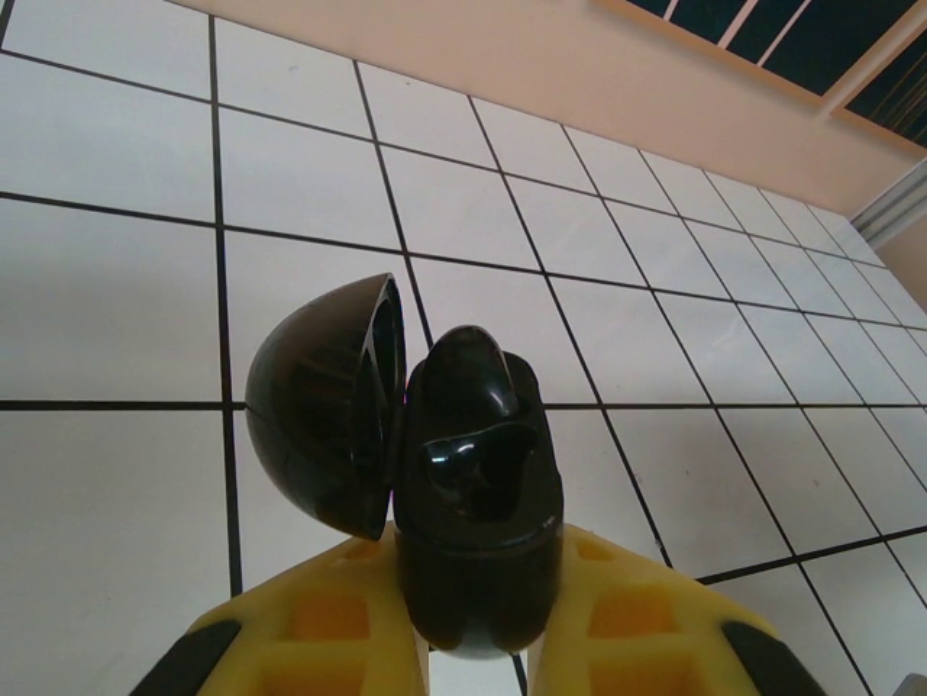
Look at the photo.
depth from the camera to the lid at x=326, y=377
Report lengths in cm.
6.5cm

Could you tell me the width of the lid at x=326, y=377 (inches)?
0.8in

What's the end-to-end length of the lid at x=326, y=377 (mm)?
31mm

